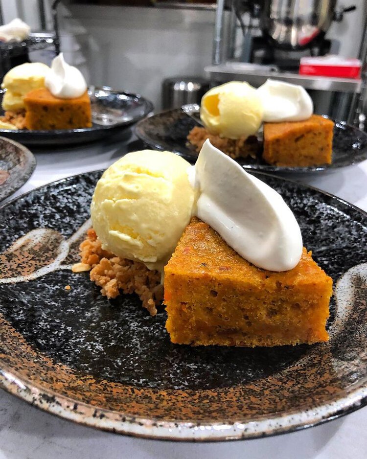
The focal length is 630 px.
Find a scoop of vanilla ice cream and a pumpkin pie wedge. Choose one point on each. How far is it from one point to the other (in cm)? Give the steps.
Scoop of vanilla ice cream: at (143, 206), depth ≈ 29.8 cm
Pumpkin pie wedge: at (241, 297), depth ≈ 27.7 cm
Difference across the image ≈ 6.1 cm
Depth difference = 29.8 − 27.7 = 2.1 cm
Total distance = √(difference across the image² + depth difference²) = √(6.1² + 2.1²) = 6.5 cm
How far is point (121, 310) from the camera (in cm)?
29.5
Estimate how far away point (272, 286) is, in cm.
27.3
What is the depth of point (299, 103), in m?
0.42
